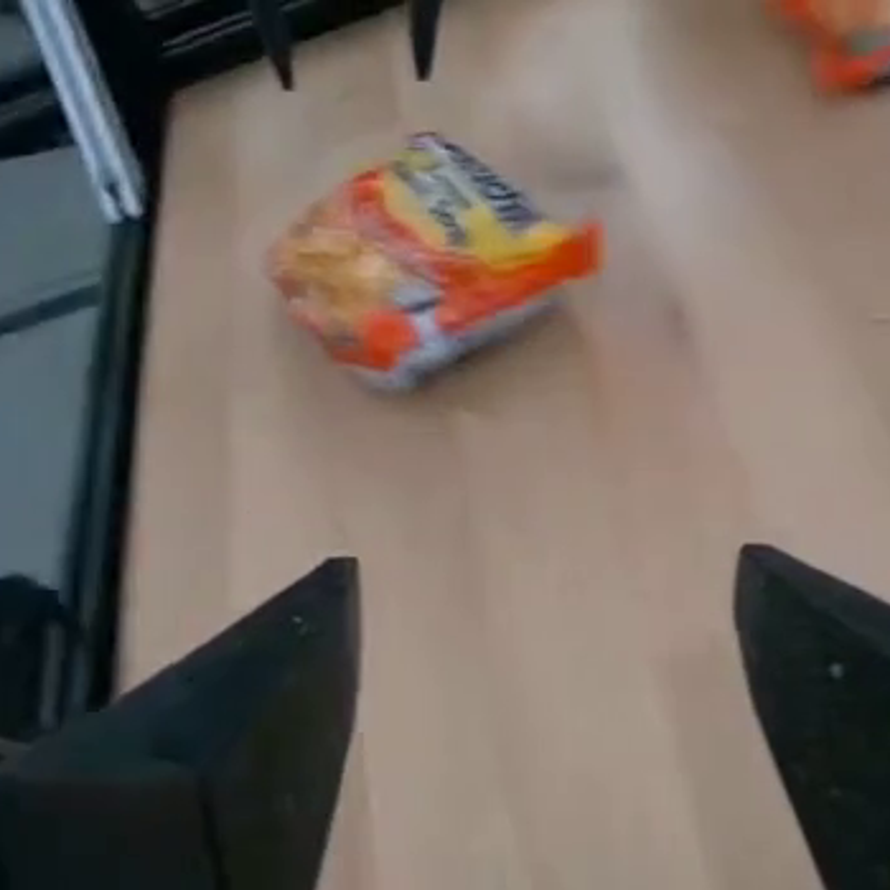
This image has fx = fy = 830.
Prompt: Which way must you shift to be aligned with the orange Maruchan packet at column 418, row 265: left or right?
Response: left

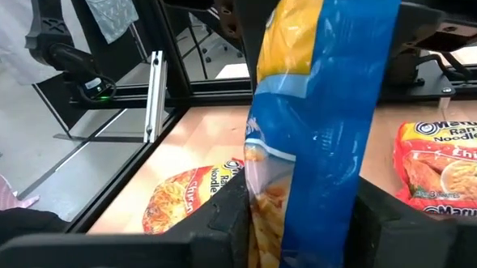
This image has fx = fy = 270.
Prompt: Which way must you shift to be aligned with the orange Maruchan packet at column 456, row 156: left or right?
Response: right

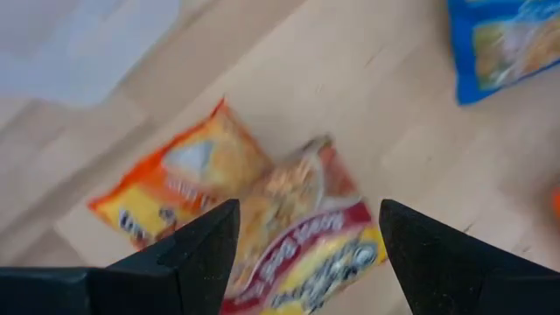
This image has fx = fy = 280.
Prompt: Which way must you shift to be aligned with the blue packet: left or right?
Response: right

